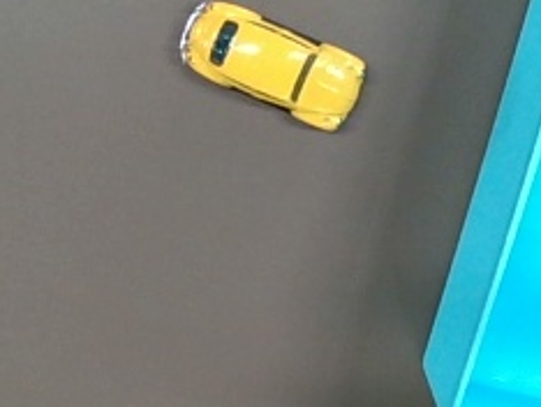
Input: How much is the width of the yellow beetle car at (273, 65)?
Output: 44 mm
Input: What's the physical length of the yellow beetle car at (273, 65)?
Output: 110 mm
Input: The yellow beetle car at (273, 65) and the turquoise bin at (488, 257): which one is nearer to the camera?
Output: the turquoise bin
